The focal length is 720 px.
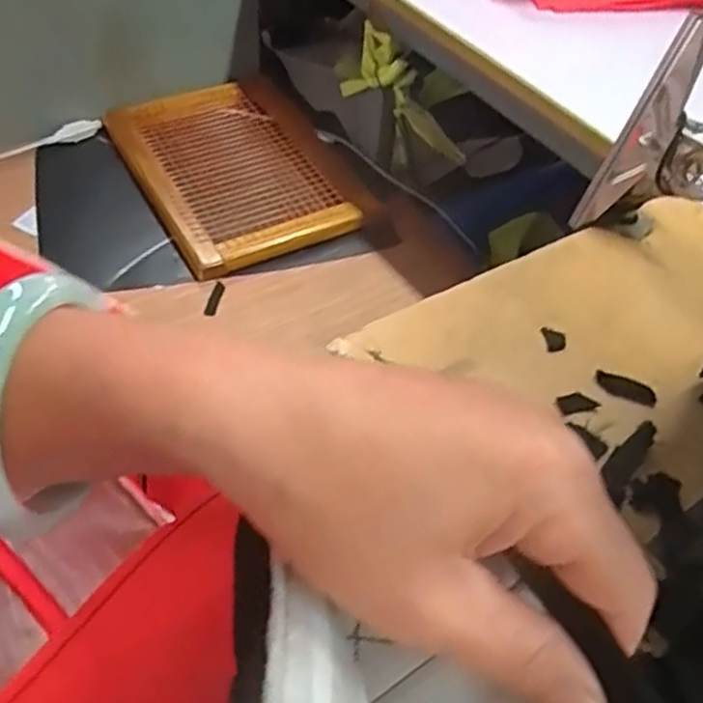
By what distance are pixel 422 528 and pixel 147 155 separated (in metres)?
0.814

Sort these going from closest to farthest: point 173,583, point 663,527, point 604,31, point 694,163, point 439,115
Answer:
1. point 173,583
2. point 663,527
3. point 694,163
4. point 604,31
5. point 439,115

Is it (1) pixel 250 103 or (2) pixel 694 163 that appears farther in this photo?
(1) pixel 250 103

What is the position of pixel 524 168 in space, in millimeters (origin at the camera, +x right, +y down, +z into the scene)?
(252, -266, 1051)

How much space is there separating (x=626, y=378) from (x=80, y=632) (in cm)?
32.2

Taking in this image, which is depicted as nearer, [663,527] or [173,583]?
[173,583]

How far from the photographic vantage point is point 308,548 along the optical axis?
0.543 feet

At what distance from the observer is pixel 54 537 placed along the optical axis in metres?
0.281

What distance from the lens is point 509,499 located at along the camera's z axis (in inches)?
6.44

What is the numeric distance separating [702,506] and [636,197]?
22.6 centimetres

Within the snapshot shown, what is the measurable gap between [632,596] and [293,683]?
0.084 meters

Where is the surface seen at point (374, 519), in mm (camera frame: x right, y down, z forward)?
(5, 37, 159)

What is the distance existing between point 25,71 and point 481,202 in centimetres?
62.1

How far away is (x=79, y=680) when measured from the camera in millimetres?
216

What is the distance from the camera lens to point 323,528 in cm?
16.0

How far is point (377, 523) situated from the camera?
159 mm

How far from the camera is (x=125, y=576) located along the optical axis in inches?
8.44

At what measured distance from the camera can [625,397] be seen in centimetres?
41.1

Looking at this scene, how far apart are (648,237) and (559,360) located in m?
0.148

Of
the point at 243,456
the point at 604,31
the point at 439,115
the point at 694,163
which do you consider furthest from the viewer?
the point at 439,115

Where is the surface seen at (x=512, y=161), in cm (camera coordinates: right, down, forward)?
(23.8, -28.0, 106.9)

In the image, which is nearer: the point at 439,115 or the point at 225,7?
the point at 225,7

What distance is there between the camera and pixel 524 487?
164 millimetres
